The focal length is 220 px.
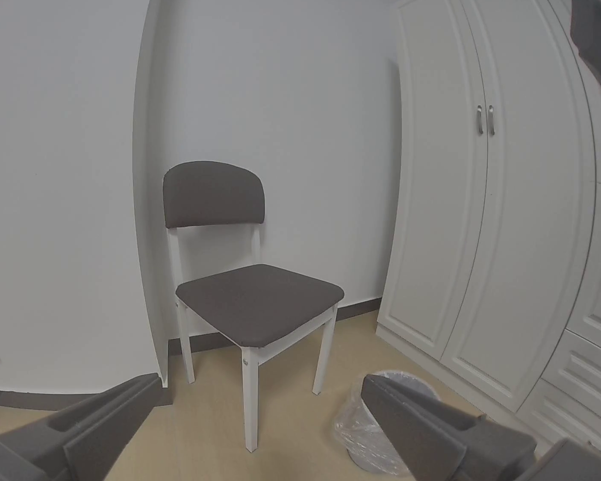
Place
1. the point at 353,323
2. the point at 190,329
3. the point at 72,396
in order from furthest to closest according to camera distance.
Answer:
the point at 353,323 → the point at 190,329 → the point at 72,396

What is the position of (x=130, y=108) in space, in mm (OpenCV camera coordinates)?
(-388, -339, 398)

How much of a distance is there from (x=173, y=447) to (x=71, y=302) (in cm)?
52.3

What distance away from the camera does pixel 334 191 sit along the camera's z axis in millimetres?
1097

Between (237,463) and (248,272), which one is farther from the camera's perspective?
(248,272)

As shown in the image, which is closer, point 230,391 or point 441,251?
point 230,391

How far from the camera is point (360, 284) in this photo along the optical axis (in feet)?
4.413

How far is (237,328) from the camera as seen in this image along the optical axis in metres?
0.404

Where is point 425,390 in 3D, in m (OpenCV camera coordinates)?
(0.372, 0.401, 0.505)

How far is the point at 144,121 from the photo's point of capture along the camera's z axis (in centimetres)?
56.4

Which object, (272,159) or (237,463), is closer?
(237,463)

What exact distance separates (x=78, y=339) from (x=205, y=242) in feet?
1.850

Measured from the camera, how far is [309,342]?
106.7 centimetres

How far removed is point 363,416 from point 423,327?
2.126ft

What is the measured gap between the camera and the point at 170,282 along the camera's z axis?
0.764 m

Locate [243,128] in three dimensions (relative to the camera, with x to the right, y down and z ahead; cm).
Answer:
(-21.1, -44.8, 81.4)

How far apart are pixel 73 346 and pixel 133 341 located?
19.9 centimetres

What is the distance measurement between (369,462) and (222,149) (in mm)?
1096

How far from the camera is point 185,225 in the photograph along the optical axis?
1.953ft

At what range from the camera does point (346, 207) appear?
1157mm

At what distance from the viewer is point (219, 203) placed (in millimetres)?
678

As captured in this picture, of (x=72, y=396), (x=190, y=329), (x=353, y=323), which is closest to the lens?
(x=72, y=396)

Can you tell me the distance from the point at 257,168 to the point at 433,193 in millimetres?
738
